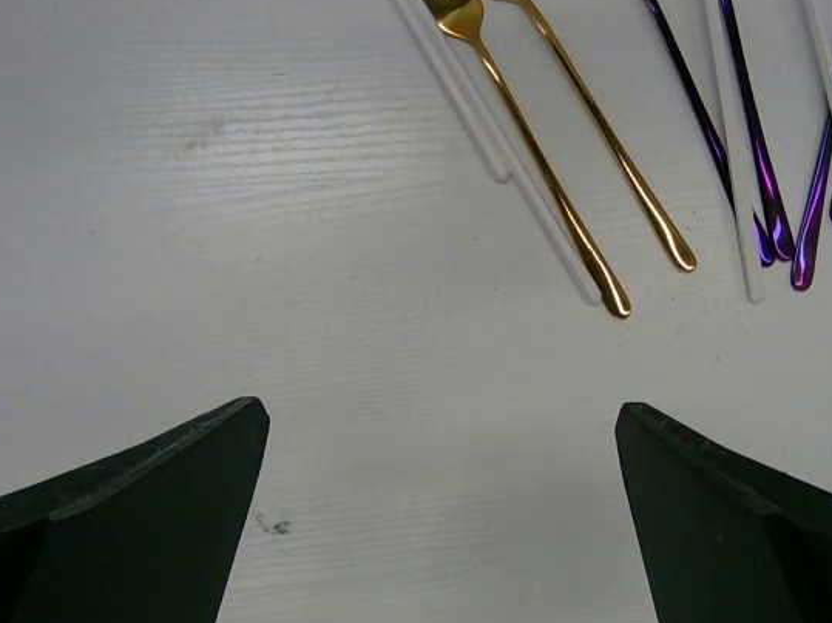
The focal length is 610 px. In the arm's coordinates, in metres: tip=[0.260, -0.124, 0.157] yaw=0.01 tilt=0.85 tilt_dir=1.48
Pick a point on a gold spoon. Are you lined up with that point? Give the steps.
Gold spoon: at (601, 127)
Spot straight below the gripper: (419, 366)
Offset right in the image ≈ 0.086 m
Offset up in the image ≈ 0.115 m
Image right, in the arm's axes = (cos(yaw), sin(yaw)) = (cos(0.01), sin(0.01)) = (1.000, 0.010)
Image up, in the arm's axes = (-sin(yaw), cos(yaw)) = (-0.010, 1.000)
Move = offset right × image right + offset up × image up = 0.086 × (1.000, 0.010) + 0.115 × (-0.010, 1.000) = (0.085, 0.116) m
Target = tip + move = (0.260, -0.124) + (0.085, 0.116) = (0.345, -0.008) m
Distance to move = √(0.085² + 0.116²) = 0.144 m
Lined up (within 0.02 m)? 0.144 ≥ 0.02, so no
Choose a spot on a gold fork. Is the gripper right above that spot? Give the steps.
Gold fork: at (519, 127)
Spot straight below the gripper: (419, 366)
Offset right in the image ≈ 0.046 m
Offset up in the image ≈ 0.114 m
Image right, in the arm's axes = (cos(yaw), sin(yaw)) = (cos(0.01), sin(0.01)) = (1.000, 0.010)
Image up, in the arm's axes = (-sin(yaw), cos(yaw)) = (-0.010, 1.000)
Move = offset right × image right + offset up × image up = 0.046 × (1.000, 0.010) + 0.114 × (-0.010, 1.000) = (0.045, 0.114) m
Target = tip + move = (0.260, -0.124) + (0.045, 0.114) = (0.305, -0.010) m
Distance to move = √(0.045² + 0.114²) = 0.123 m
Lined up (within 0.02 m)? 0.123 ≥ 0.02, so no
